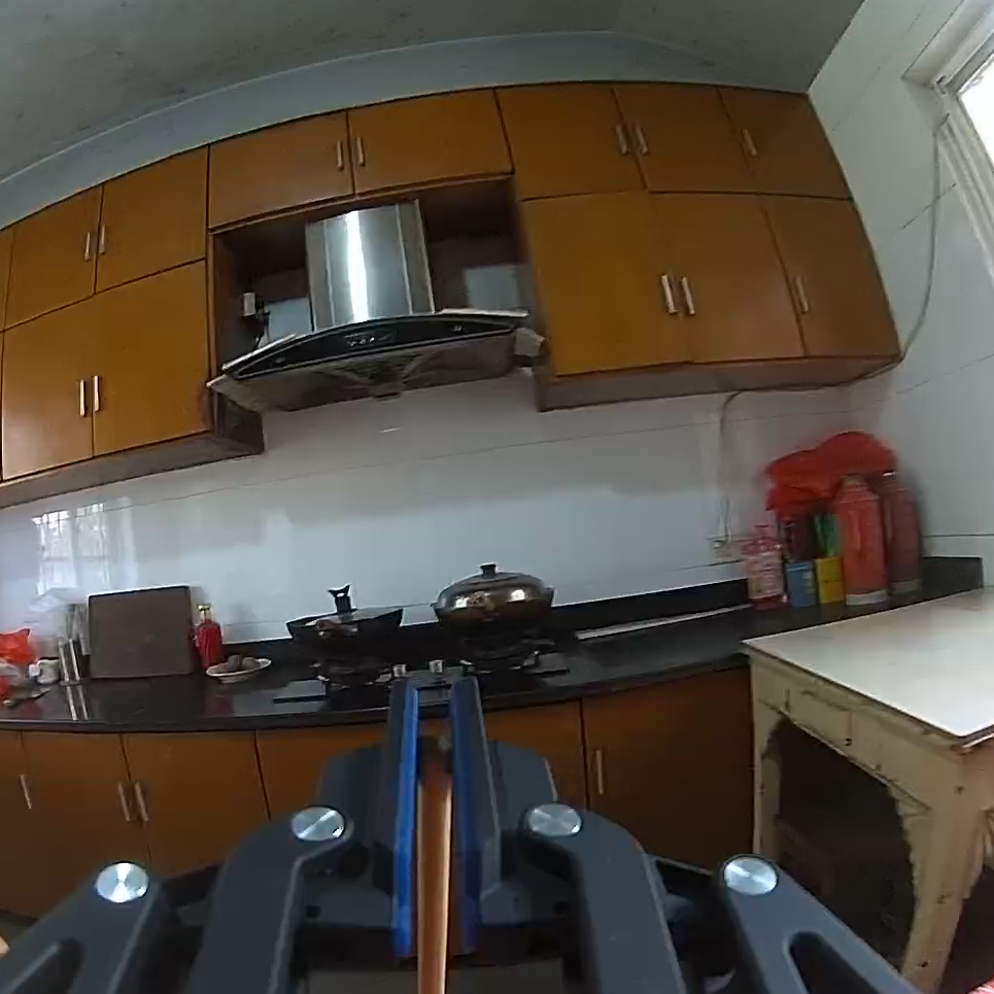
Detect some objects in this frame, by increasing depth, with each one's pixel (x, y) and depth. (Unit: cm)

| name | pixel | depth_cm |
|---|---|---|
| red thermos | [856, 510] | 141.7 |
| range hood | [374, 328] | 146.2 |
| black frying pan | [347, 631] | 149.6 |
| gas stove | [356, 686] | 150.0 |
| silver wok with lid | [488, 601] | 151.1 |
| red plastic bag | [811, 477] | 161.3 |
| red bottle | [207, 638] | 186.5 |
| brown cutting board | [141, 632] | 189.7 |

